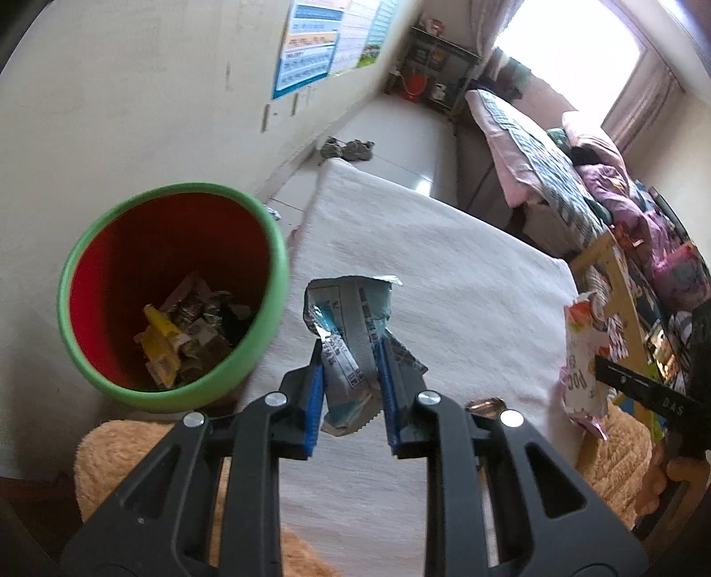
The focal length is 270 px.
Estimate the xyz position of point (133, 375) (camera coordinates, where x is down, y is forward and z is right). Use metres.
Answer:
(0.117, 0.235, -0.268)

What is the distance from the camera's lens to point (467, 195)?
44.14 inches

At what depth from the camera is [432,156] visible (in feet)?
4.919

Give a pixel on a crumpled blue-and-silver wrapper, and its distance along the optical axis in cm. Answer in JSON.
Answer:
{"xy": [351, 324], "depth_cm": 11.6}

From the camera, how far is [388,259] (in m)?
0.319

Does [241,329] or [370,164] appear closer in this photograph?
[241,329]

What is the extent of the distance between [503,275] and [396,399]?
1.193ft

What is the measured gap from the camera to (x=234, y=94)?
444 millimetres

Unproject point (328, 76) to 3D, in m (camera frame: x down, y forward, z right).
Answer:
(-0.785, 0.840, -0.100)

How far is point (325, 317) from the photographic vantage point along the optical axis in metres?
0.113

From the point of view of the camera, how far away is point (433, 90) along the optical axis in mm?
2048

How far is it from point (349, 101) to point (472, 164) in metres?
0.756

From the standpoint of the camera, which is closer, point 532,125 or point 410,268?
point 410,268

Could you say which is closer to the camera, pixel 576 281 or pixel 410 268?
pixel 410 268

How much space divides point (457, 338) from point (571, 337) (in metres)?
0.144

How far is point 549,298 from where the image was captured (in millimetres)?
384

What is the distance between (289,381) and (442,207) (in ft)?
1.278

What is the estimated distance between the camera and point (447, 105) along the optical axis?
2.102 metres
